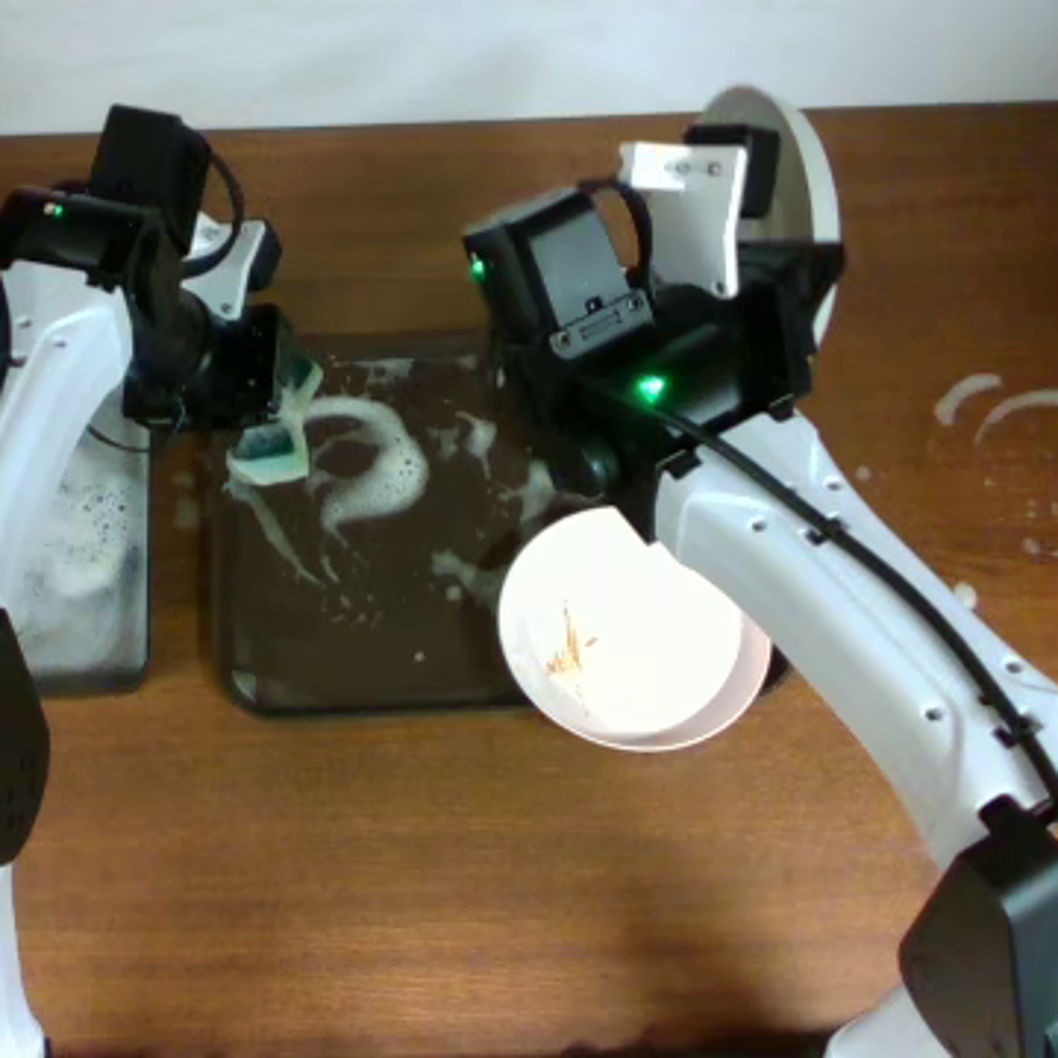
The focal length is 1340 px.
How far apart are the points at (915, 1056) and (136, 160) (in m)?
0.559
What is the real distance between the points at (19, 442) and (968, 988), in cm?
40.5
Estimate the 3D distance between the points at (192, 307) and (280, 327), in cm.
6.3
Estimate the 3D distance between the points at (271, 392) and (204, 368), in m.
0.041
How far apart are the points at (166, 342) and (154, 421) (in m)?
0.093
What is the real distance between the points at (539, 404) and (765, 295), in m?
0.118
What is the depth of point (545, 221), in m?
0.577
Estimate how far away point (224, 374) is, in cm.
76.8
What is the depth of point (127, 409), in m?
0.799
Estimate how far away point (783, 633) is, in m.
0.515
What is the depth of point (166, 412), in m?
0.788
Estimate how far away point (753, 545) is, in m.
0.506
